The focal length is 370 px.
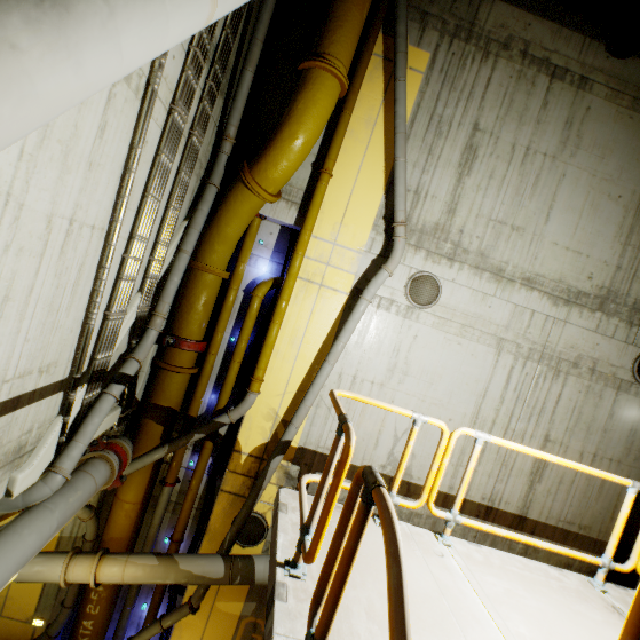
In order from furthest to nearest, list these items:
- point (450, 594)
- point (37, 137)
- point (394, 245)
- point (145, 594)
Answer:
point (145, 594) → point (394, 245) → point (450, 594) → point (37, 137)

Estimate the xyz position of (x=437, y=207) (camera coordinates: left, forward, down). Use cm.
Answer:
(-258, 809, -246)

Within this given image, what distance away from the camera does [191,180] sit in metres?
6.78

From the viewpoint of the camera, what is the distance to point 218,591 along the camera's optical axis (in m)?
8.22

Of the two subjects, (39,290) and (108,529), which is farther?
(108,529)

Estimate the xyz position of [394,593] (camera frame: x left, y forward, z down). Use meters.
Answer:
(-0.28, 1.40, 1.03)

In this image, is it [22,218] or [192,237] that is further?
[192,237]

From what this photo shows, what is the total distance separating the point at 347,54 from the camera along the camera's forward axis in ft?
21.0

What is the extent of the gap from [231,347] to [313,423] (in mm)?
2503

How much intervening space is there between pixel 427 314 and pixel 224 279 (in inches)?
182

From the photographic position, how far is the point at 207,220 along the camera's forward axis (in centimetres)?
753

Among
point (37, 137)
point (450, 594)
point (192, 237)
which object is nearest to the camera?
point (37, 137)

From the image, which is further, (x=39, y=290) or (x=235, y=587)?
(x=235, y=587)

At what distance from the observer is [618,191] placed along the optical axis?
843cm

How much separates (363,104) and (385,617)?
850cm

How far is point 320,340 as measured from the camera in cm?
805

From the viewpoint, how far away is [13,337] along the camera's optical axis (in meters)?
3.47

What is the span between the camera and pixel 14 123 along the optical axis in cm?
128

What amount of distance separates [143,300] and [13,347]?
2.57 meters

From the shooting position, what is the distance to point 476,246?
823 centimetres

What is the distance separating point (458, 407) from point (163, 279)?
691cm

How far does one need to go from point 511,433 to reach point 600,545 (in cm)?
360

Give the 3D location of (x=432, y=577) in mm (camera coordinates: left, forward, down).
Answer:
(-1074, 3572, 2475)
